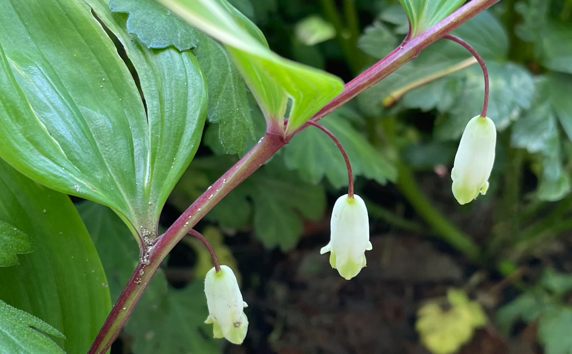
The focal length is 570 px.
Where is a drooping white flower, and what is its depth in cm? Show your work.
Pixel: (473, 159)
Opposite edges: (462, 204), (484, 117)
Size in the image = √((484 - 462)² + (204 - 117)²) = 90 px
Physical size ≈ 1.9 cm
Distance = focal length · physical size / size in the image = 570 · 1.9 / 90 = 12.0 cm
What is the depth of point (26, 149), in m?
0.109
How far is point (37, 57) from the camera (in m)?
0.117
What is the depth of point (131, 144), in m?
0.119
